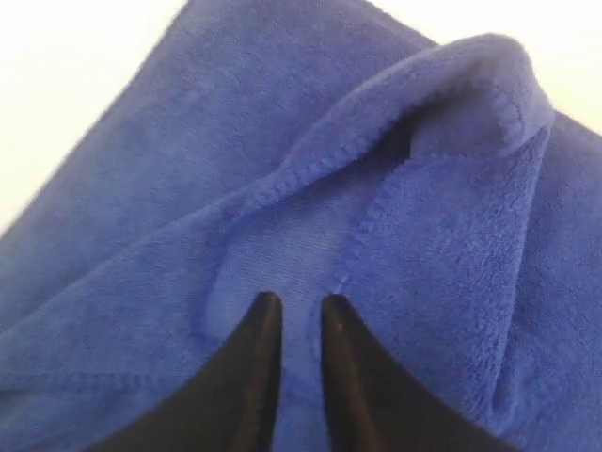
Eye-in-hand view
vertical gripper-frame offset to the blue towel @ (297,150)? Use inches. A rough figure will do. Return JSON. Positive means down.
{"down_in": -1}
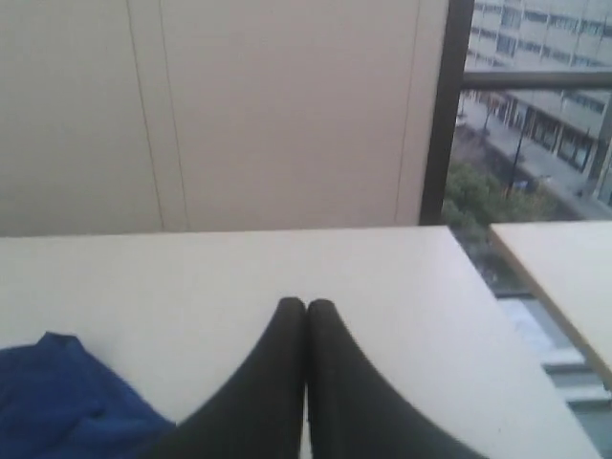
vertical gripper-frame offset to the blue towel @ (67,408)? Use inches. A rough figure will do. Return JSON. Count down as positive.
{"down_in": 10}
